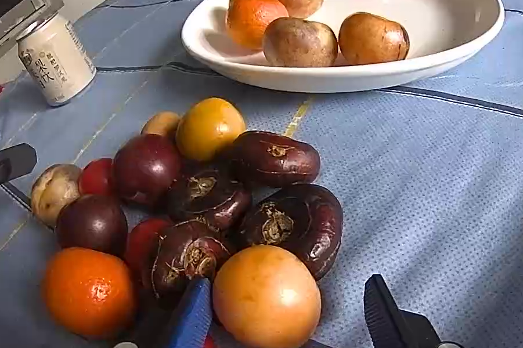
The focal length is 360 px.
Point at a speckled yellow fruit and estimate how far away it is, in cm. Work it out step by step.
Location: (215, 122)
Opposite edges: (180, 151), (233, 106)
Span in pixels = sqrt((233 - 180)**2 + (151 - 106)**2) = 70 px
Actual span ~ 3.6 cm
Depth = focal length * actual span / span in pixels = 360 * 3.6 / 70 = 18.5 cm
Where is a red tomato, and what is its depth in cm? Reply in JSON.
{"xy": [95, 180], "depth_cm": 17.9}
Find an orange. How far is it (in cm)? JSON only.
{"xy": [89, 293], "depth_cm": 12.0}
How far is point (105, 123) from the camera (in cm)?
26.0
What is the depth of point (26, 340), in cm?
14.3
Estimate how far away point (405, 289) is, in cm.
13.4
